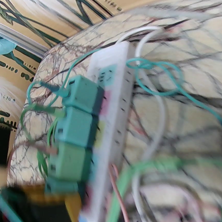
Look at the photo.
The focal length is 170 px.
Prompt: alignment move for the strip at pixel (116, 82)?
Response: Left by 0.5 cm, then up by 4.0 cm.

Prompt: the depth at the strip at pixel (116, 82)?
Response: 21.8 cm.

